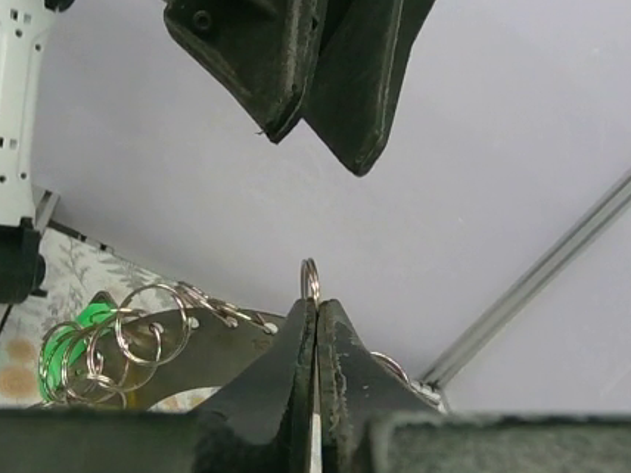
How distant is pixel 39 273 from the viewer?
0.500 meters

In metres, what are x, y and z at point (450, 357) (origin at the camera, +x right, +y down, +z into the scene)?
(0.248, 0.222, 1.055)

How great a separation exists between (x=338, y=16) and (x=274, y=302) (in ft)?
2.553

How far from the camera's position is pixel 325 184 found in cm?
84.1

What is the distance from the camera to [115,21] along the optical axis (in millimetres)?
685

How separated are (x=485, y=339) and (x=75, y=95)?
765 millimetres

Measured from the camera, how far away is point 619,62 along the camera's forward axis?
2.597ft

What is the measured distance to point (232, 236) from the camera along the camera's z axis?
2.851 ft

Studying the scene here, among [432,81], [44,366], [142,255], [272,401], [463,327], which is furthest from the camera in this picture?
[463,327]

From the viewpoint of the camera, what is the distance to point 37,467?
3.2cm

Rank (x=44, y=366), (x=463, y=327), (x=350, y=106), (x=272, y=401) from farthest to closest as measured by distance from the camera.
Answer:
(x=463, y=327) → (x=44, y=366) → (x=350, y=106) → (x=272, y=401)

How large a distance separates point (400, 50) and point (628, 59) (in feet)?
2.511

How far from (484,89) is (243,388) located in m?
0.775

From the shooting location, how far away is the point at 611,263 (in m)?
0.883

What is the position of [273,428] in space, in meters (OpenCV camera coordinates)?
(-0.005, 0.023, 0.070)

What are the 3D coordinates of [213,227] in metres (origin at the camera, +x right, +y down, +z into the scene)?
(-0.151, -0.013, 0.857)

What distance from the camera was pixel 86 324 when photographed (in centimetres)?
64.4

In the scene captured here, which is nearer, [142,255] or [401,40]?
[401,40]

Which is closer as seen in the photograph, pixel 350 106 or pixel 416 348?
pixel 350 106

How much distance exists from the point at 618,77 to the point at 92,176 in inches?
29.32

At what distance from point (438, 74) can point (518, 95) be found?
0.123m

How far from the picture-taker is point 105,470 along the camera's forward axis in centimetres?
3.2

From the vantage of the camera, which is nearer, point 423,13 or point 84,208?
point 423,13
